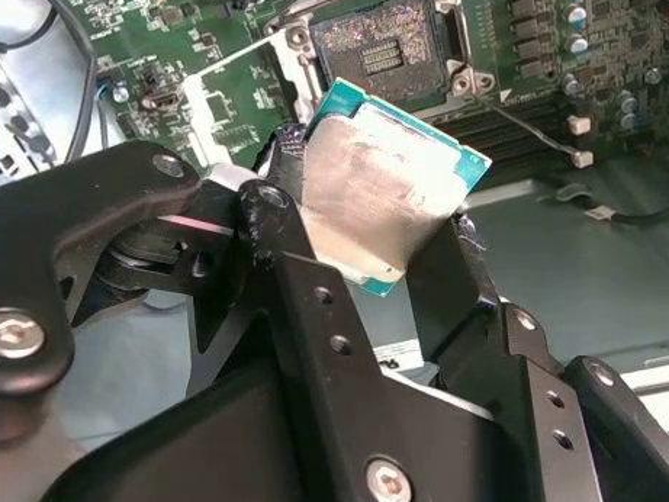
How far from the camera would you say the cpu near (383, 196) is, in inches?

5.6 in

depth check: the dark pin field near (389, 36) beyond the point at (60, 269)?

yep

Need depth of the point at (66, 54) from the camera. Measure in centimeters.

29.5 cm

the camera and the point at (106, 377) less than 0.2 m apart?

nope

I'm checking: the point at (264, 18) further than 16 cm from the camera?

yep

